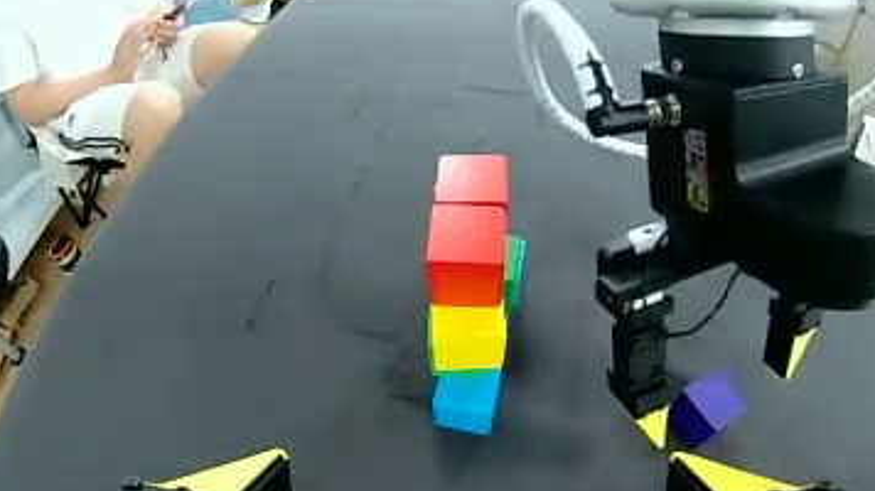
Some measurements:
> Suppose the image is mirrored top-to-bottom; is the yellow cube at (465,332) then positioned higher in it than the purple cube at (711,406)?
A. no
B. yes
A
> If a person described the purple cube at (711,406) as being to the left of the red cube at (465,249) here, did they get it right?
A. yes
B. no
B
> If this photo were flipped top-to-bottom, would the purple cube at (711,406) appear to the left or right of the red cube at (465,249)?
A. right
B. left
A
